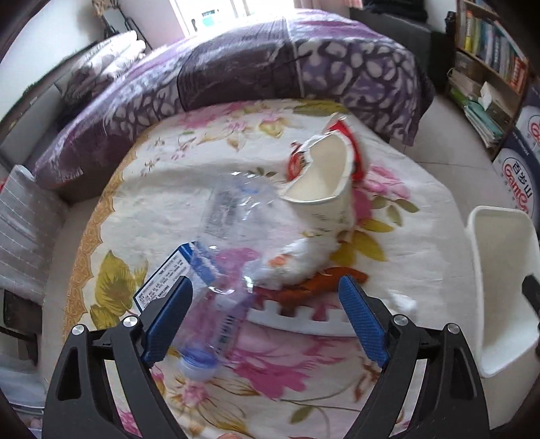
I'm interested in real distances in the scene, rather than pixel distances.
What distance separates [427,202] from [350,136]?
12.3cm

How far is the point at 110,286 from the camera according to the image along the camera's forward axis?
227 mm

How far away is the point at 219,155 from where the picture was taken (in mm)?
276

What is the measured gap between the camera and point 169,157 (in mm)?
304

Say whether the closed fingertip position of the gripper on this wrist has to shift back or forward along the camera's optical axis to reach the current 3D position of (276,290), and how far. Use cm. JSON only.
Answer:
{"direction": "forward", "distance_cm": 3.8}

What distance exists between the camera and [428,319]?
138 millimetres

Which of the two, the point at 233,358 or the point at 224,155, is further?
the point at 224,155

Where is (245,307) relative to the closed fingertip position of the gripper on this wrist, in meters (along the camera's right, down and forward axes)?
(-0.015, 0.027, 0.014)

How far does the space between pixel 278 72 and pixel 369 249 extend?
14.02 inches

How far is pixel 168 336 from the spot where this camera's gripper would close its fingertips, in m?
0.071

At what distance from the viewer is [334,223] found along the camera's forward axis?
157mm

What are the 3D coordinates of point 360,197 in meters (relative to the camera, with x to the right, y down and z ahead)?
(0.105, -0.029, 0.213)

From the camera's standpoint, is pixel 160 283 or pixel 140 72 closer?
pixel 160 283

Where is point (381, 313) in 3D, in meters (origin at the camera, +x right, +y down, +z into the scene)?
(0.050, 0.039, 0.075)

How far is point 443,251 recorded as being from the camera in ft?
0.531

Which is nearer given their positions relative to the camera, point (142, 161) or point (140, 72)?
point (142, 161)

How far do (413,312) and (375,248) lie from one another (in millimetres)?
77

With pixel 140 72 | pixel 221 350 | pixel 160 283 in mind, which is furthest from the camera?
pixel 140 72

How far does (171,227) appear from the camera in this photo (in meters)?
0.248

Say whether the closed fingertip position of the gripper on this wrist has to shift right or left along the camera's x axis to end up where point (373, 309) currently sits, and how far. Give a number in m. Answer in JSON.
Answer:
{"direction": "right", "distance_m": 0.048}

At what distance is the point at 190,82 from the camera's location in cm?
35.3

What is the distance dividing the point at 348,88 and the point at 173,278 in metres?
0.432

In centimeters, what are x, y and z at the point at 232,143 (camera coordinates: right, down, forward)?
(-4.9, -11.6, 28.4)

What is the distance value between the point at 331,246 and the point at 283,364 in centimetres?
11.4

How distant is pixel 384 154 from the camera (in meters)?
0.251

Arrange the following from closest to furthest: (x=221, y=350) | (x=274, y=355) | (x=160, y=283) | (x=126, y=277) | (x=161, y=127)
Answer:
(x=221, y=350), (x=274, y=355), (x=160, y=283), (x=126, y=277), (x=161, y=127)

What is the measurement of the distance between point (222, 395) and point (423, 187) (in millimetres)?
324
